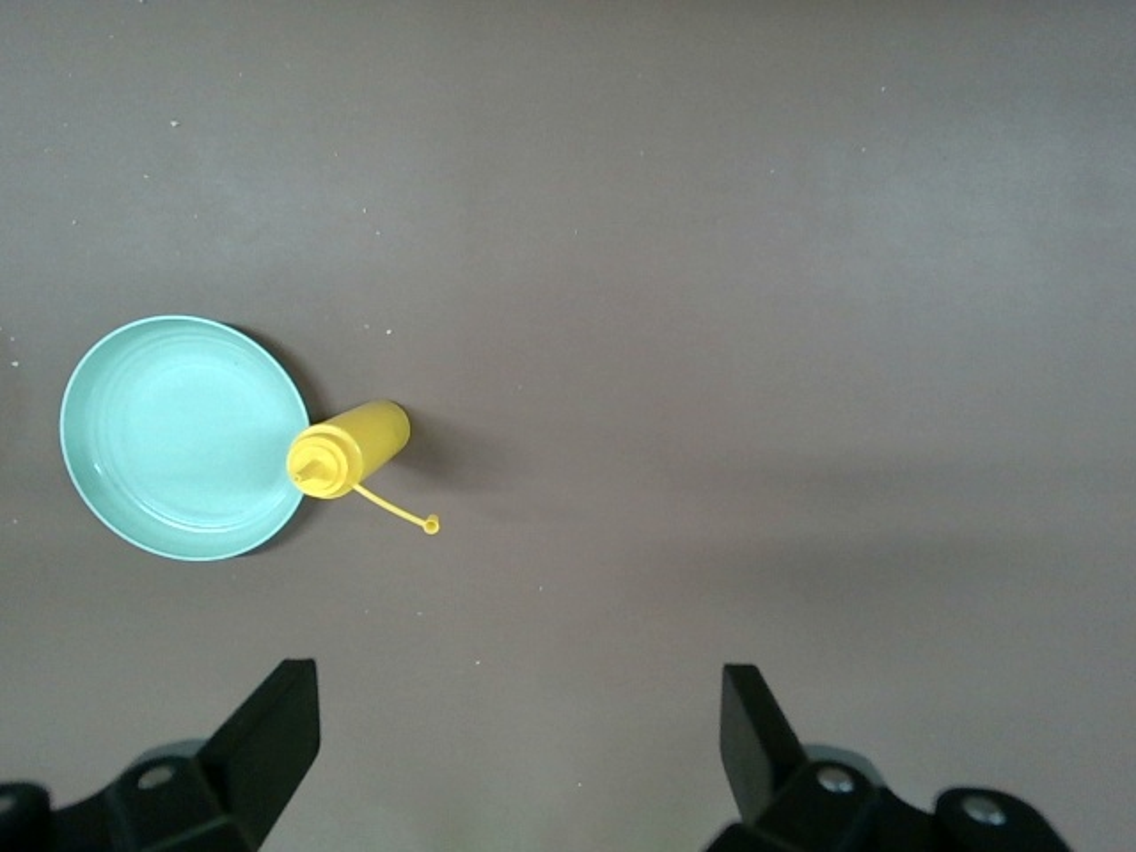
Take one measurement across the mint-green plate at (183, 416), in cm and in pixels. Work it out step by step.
Actual size: about 19.6 cm
Edges: (171, 556), (193, 318)
Apparent size = sqrt((193 - 171)^2 + (556 - 318)^2) = 239 px
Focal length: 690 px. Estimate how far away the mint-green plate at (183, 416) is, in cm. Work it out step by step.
Distance from the camera = focal length * actual size / apparent size = 690 * 19.6 / 239 = 56.6 cm
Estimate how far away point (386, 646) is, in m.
0.598
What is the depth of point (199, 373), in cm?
55.2
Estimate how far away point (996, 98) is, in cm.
52.3
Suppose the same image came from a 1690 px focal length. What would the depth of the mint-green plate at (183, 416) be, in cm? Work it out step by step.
Distance from the camera = focal length * actual size / apparent size = 1690 * 19.6 / 239 = 138.6 cm
